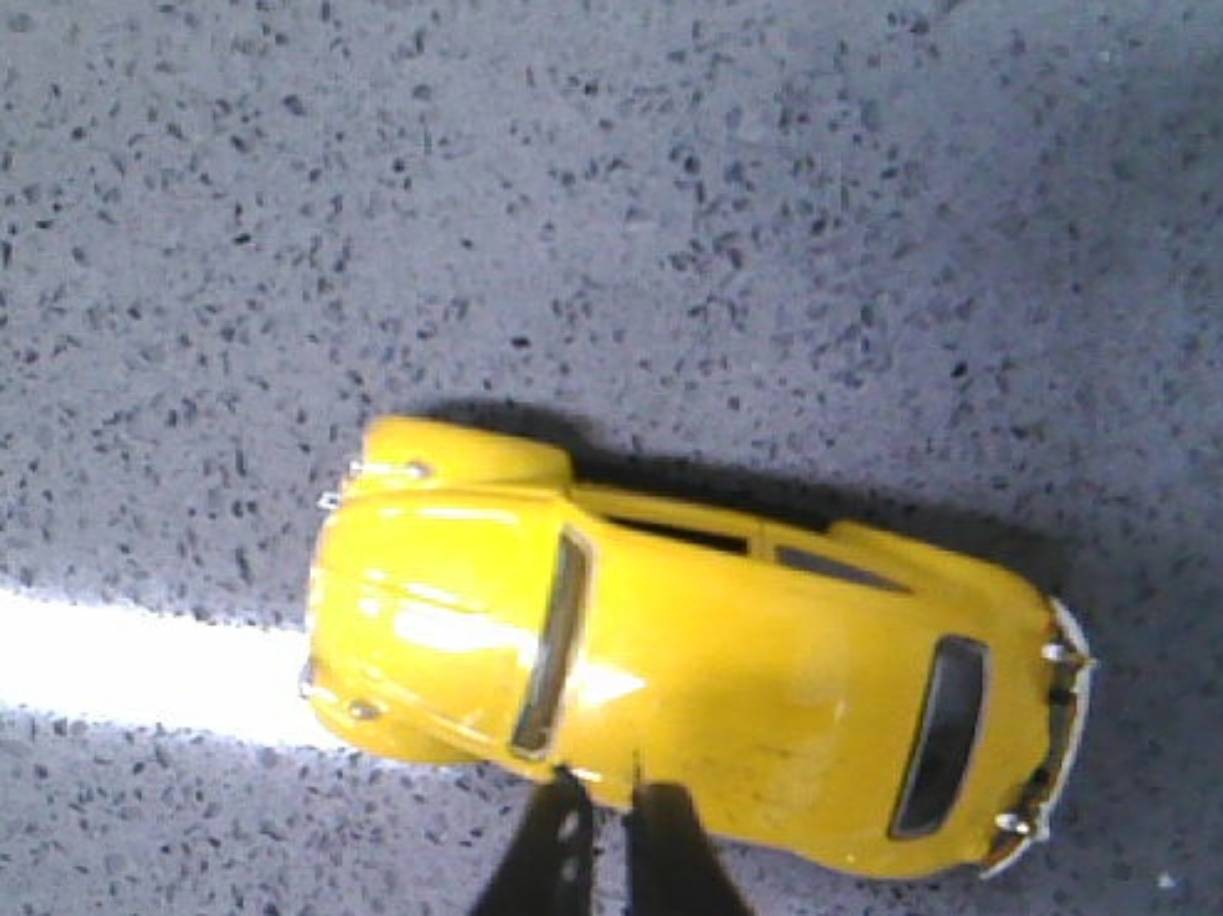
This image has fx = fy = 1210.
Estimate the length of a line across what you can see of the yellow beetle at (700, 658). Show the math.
True size ≈ 11.0 cm
Endpoints: (312, 562), (1076, 751)
Size in pixels = √((1076 - 312)² + (751 - 562)²) = 787 px
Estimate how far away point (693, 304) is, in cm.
18.5
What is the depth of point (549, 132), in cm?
18.5
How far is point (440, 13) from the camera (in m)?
0.184
